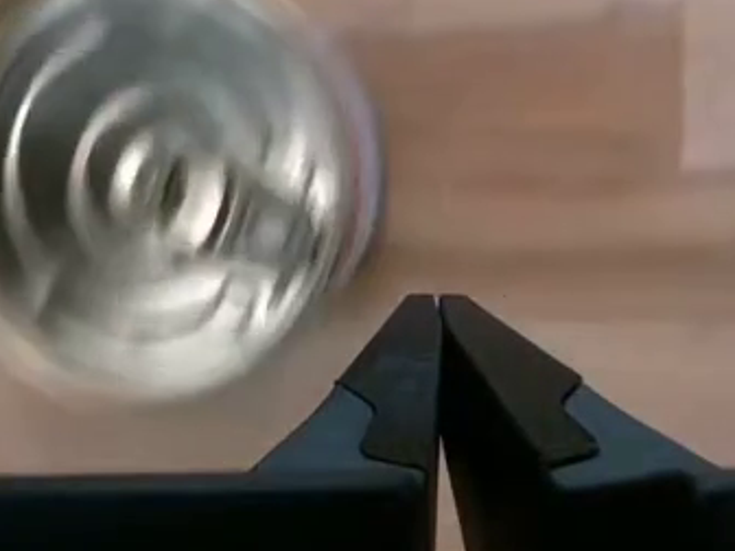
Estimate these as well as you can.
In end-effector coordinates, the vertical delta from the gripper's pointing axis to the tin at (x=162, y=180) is 0.013 metres up.
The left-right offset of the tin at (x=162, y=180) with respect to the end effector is 0.050 metres left.
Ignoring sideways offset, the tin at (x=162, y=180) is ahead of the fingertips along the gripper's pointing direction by 0.030 metres.
